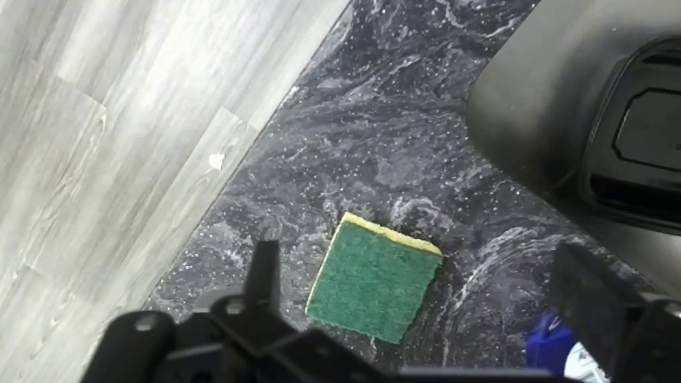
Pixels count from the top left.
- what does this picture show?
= it's a view from above of a two-sided sponge on a dark swirly countertop beside a sink, with a black gripper at the bottom edge.
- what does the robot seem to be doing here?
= it looks like it's reaching to pick up the sponge.
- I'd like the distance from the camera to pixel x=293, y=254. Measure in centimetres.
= 35
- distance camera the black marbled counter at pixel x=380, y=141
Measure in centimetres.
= 32
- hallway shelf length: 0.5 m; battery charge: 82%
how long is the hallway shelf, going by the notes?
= 0.5 m
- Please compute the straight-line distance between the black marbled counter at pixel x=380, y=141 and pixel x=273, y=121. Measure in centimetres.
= 7
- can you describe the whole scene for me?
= a green and yellow scrub sponge lies on a dark marbled counter, with black gripper fingers reaching in from the bottom of the view. a metal sink with a black item in it is at the upper right, and something blue and white pokes in near the bottom right. pale grey wood-look flooring shows on the left.
